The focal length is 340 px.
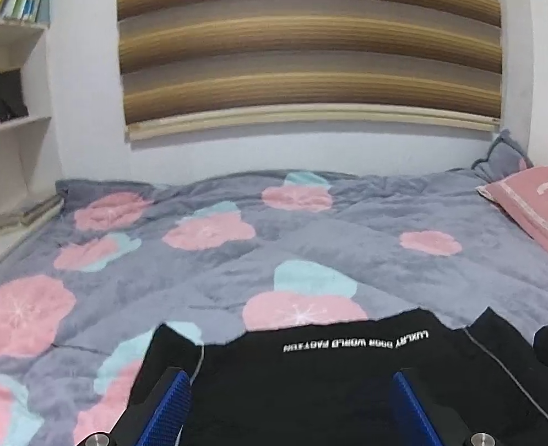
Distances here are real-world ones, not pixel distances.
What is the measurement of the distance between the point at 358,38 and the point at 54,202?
1222 millimetres

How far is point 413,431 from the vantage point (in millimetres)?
77

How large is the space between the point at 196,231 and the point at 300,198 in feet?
1.148

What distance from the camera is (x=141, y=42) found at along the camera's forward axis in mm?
981

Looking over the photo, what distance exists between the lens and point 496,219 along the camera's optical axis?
2.908 feet

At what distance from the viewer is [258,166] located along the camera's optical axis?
1.216m

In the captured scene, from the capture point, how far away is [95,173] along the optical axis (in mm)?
1181

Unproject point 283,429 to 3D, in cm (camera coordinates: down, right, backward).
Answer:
(18.2, 0.7, -26.4)

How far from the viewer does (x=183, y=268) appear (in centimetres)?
72.1

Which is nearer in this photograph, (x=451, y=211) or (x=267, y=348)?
(x=267, y=348)

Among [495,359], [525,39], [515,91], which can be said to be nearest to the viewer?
[495,359]

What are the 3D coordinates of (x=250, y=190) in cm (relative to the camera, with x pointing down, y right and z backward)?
(-10.8, -7.8, -112.0)

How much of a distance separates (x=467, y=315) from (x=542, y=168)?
2.559ft

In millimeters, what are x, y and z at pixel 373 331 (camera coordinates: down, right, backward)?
(127, 118, -378)

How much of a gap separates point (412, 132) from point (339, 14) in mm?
507

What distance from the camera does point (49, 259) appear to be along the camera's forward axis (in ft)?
2.606

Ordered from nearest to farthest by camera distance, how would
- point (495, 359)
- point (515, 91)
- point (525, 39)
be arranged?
1. point (495, 359)
2. point (525, 39)
3. point (515, 91)

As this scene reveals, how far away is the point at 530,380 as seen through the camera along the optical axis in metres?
0.291

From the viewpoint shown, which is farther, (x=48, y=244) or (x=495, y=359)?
(x=48, y=244)

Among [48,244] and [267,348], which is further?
[48,244]

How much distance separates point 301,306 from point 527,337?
0.418m

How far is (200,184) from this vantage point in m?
1.175

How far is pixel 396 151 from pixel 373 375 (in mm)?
1050
